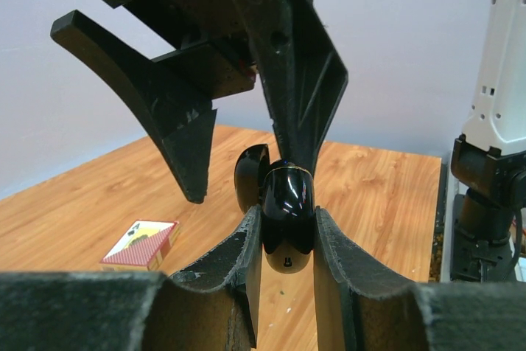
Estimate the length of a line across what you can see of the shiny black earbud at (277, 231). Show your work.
True size ≈ 4.7 cm
Edges: (272, 163), (281, 272)
Apparent size = sqrt((281 - 272)^2 + (272 - 163)^2) = 109 px
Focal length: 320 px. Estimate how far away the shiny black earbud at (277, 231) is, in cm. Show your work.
Depth = focal length * true size / apparent size = 320 * 4.7 / 109 = 13.8 cm
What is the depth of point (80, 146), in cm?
68.6
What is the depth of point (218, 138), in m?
0.800
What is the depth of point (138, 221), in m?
0.463
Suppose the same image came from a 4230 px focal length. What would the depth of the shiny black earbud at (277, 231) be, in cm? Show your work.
Depth = focal length * true size / apparent size = 4230 * 4.7 / 109 = 182.4 cm
